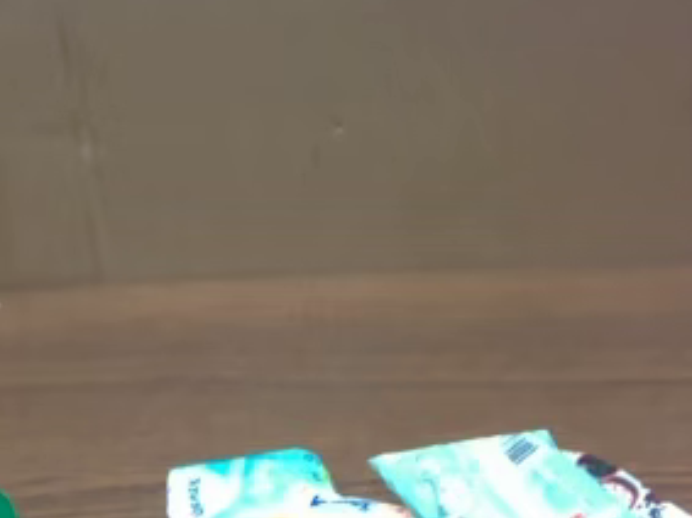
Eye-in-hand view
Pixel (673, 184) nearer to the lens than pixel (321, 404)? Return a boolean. False
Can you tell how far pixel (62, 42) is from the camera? About 22.1 in
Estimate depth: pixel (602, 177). About 24.5 in
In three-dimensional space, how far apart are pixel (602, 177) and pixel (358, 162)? About 6.9 in
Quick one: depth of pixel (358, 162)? About 24.0 in
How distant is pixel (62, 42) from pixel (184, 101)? About 3.9 in
